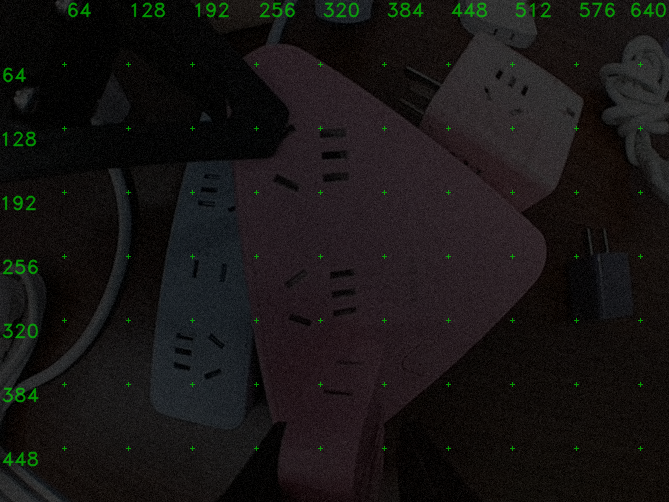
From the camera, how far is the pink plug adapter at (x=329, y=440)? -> Approximately 0.065 m
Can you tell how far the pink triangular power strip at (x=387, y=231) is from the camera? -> Approximately 0.107 m
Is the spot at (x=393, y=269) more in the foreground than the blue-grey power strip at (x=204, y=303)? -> Yes
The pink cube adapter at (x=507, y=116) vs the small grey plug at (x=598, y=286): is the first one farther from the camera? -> No
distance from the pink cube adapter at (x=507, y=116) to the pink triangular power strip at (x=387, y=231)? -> Approximately 0.070 m
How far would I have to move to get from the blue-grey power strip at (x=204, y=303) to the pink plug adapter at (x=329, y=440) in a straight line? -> Approximately 0.090 m
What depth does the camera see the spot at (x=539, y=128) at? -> Approximately 0.120 m
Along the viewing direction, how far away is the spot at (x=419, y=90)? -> Approximately 0.179 m
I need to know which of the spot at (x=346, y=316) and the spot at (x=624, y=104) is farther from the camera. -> The spot at (x=624, y=104)
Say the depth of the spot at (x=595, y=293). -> Approximately 0.143 m
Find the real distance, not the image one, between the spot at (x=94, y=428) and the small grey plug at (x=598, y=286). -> Approximately 0.276 m
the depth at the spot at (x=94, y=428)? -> Approximately 0.147 m
